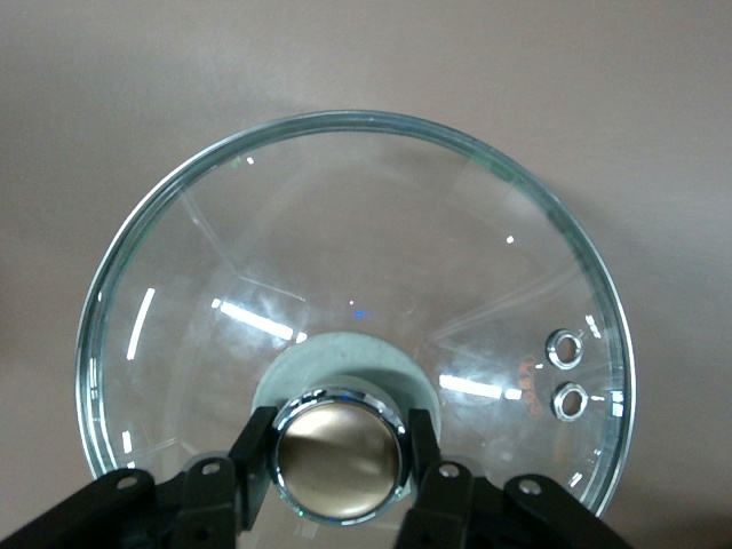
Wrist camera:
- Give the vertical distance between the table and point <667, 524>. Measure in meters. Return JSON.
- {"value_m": 0.000}
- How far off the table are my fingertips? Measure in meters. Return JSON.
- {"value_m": 0.155}
